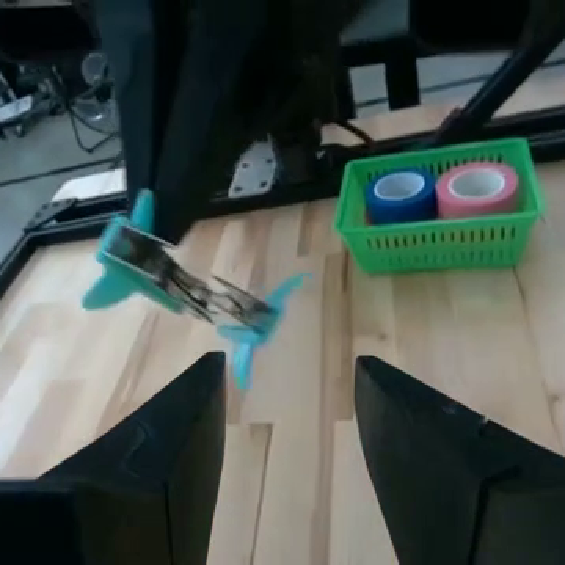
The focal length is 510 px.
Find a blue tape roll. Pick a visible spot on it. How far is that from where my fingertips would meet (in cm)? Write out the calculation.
Where the fingertips would meet: at (291, 376), depth ≈ 11.0 cm
Blue tape roll: at (402, 189), depth ≈ 46.1 cm
Ahead = object depth - fingertip depth = 46.1 - 11.0 = 35.1 cm
Right of the fingertips ≈ 13.3 cm
Down from the fingertips ≈ -10.9 cm
Total distance = sqrt(ahead^2 + right^2 + down^2) = sqrt(35.1^2 + 13.3^2 + (-10.9)^2) = 39.1 cm
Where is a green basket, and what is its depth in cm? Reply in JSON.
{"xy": [479, 242], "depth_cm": 40.1}
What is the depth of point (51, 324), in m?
0.545
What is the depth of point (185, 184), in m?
0.130
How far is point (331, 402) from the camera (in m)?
0.365
